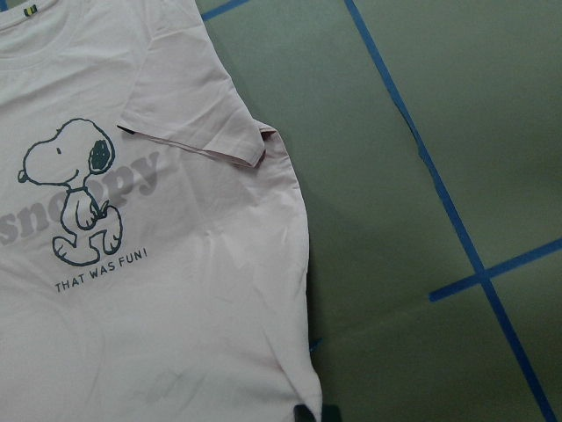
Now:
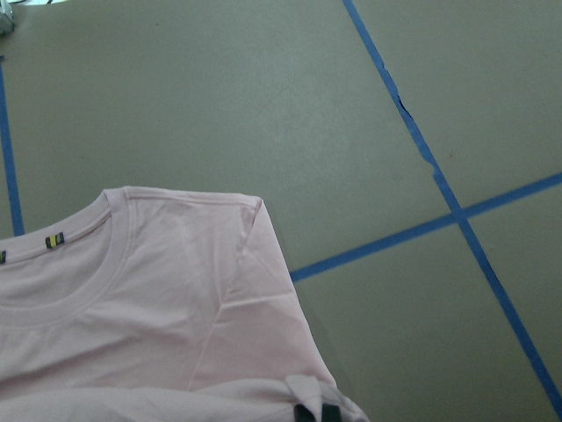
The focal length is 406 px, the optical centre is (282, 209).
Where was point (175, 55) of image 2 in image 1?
out of view
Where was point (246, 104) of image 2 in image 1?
out of view
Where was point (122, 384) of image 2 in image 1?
[88, 96]
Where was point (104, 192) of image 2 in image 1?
out of view
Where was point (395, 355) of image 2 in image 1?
[274, 57]
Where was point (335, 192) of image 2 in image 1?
out of view
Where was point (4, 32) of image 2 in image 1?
out of view
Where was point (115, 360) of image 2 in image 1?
[82, 82]
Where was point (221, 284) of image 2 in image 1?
[151, 25]
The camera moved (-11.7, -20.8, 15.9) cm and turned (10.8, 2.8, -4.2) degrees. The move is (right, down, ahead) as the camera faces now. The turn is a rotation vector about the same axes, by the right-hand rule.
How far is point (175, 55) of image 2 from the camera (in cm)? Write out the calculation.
Match in image 1: out of view, so can't triangulate
Depth ≈ 45.1 cm
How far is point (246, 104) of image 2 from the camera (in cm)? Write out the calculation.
Match in image 1: out of view, so can't triangulate
Depth ≈ 42.6 cm
